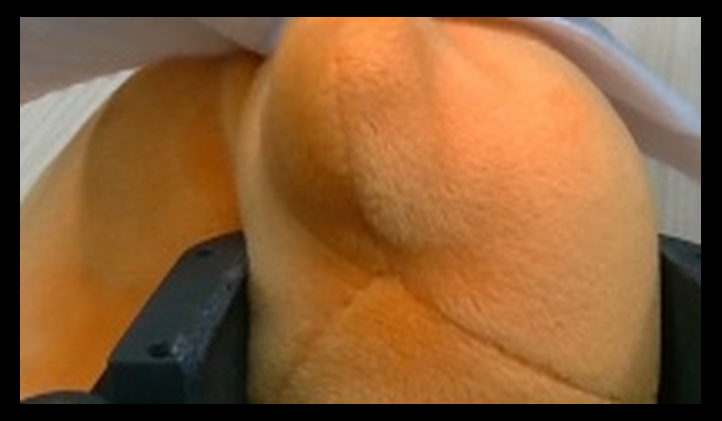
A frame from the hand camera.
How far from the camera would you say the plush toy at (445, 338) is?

7.5 centimetres

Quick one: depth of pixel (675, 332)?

8.7 centimetres

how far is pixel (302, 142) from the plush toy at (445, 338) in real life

2.5 centimetres

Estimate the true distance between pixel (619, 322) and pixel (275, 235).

4.0 centimetres

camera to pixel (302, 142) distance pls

7.6 centimetres

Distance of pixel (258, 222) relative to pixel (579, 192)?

3.7 centimetres

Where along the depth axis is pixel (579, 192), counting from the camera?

8.0 centimetres

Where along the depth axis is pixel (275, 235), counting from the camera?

8.2 centimetres

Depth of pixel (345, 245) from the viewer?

7.7 centimetres

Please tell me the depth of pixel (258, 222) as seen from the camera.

8.4 centimetres

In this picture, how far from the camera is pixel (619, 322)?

8.1 centimetres

